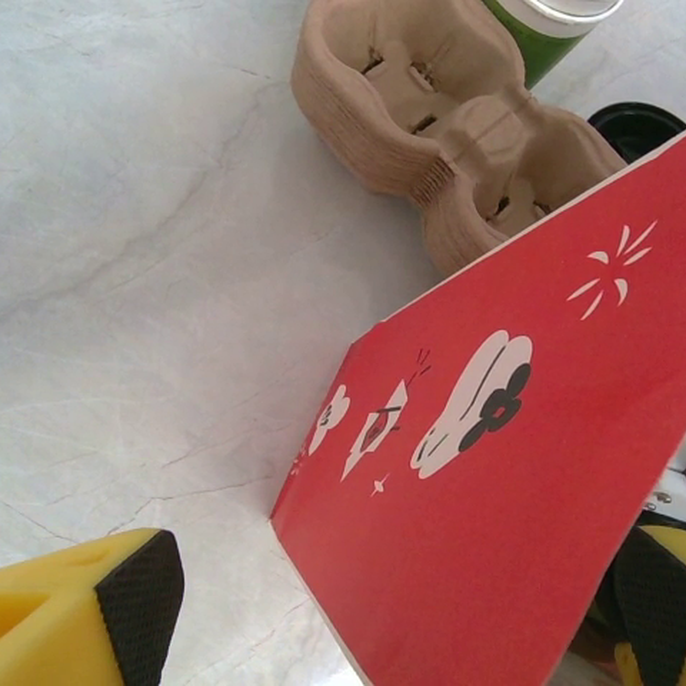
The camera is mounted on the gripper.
Input: Looking at the gripper, is the green cup off to its left or its right? Reply in plain English.
Output: Right for the green cup.
Input: Along the direction of approach, how far does the green cup lie ahead of the tips? Round it. Reply in plain English.
Output: Approximately 11 inches.
